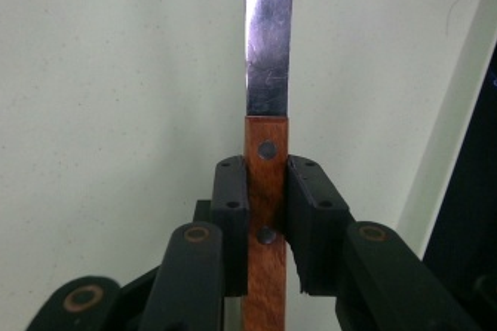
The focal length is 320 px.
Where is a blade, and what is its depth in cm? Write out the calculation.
Location: (263, 63)
Endpoints: (247, 48), (288, 48)
Apparent size = 288 − 247 = 41 px
Actual size ≈ 1.1 cm
Distance from the camera = focal length × actual size ÷ apparent size = 320 × 1.1 ÷ 41 = 8.6 cm
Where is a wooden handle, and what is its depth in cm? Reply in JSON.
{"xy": [266, 128], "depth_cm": 9.3}
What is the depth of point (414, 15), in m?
0.189
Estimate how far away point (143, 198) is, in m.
0.127
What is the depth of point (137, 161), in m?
0.128
